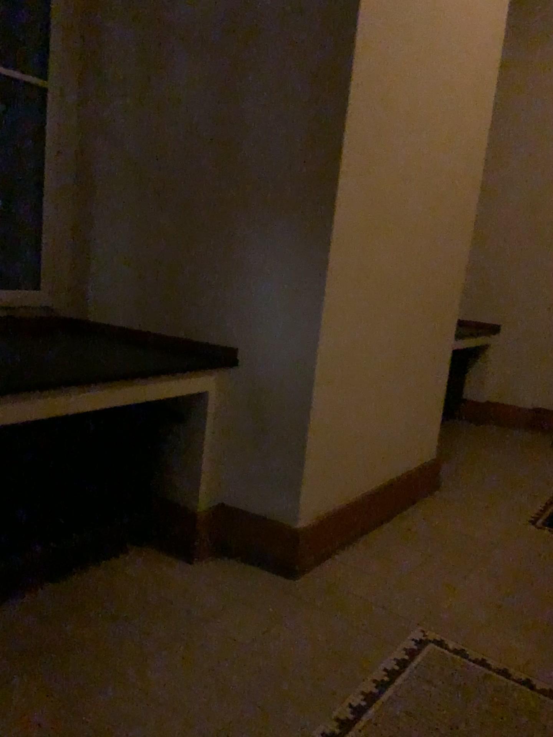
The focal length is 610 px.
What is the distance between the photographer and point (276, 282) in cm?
260

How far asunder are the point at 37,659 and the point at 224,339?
1.42m

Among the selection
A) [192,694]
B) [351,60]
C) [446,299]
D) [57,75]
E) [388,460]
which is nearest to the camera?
[192,694]

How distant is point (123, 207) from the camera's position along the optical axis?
2920 mm

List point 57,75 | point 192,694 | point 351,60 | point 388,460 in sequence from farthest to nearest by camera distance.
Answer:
point 388,460
point 57,75
point 351,60
point 192,694

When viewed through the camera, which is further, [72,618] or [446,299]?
[446,299]

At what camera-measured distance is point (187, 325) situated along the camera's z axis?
283 cm

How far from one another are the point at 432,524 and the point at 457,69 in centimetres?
244

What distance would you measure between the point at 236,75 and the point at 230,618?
2.20 m

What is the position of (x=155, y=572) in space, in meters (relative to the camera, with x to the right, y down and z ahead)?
(-0.50, 0.89, 2.56)

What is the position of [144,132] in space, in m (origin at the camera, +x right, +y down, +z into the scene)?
(-0.61, -1.05, 2.83)

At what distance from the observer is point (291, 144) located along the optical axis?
2.51 meters

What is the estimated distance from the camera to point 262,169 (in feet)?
8.46

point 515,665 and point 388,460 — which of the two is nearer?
point 515,665

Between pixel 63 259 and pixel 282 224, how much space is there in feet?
3.99

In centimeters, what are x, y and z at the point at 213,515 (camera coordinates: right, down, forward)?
(-28, 70, 277)

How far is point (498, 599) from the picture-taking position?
266 cm

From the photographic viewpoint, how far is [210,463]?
8.97 feet

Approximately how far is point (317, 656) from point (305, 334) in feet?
4.01

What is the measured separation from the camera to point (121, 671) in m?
1.96

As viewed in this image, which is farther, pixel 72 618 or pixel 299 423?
pixel 299 423

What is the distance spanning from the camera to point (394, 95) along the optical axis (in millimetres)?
2705

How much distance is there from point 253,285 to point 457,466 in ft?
8.28
